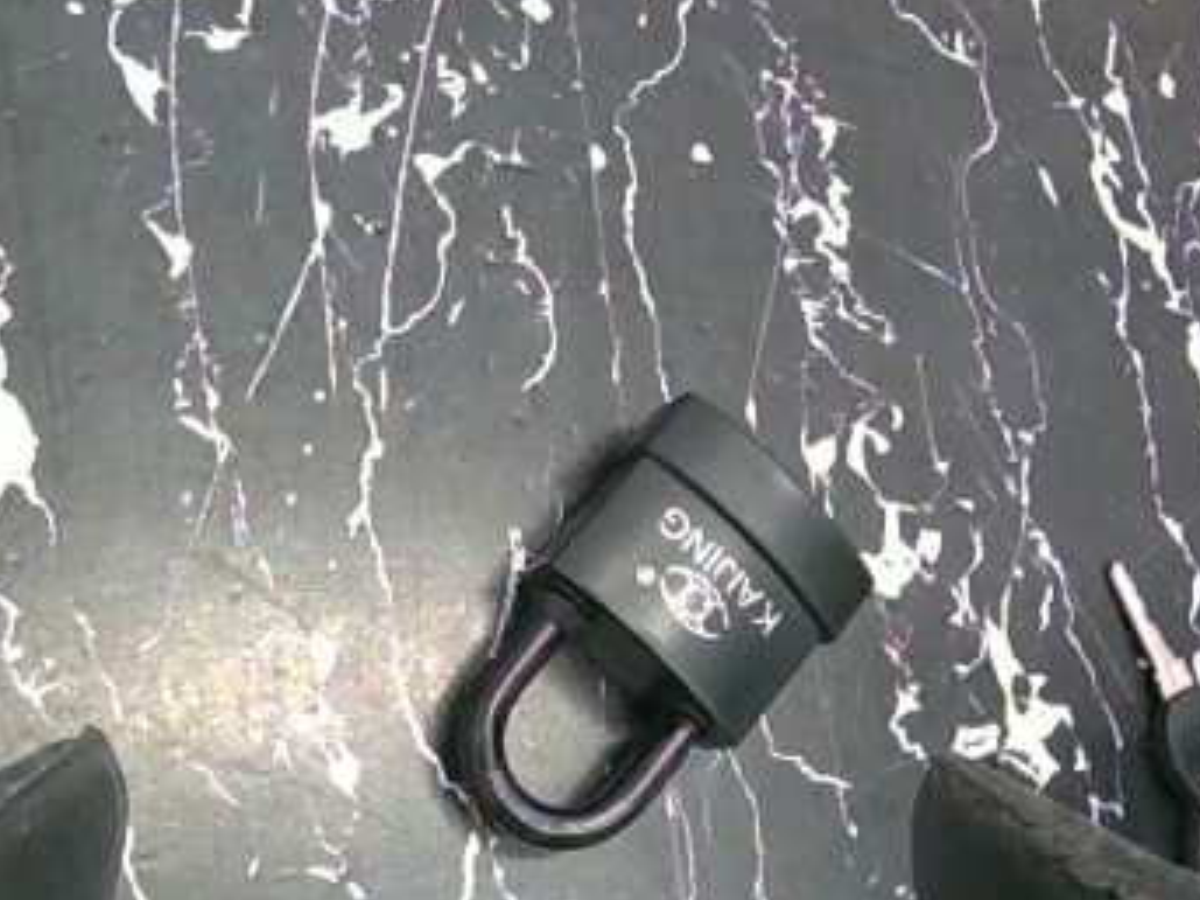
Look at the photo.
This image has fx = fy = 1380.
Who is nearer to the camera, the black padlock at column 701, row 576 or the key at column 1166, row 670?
The black padlock.
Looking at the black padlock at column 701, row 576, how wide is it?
Approx. 52 mm.
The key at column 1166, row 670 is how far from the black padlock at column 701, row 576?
Approx. 146 mm.
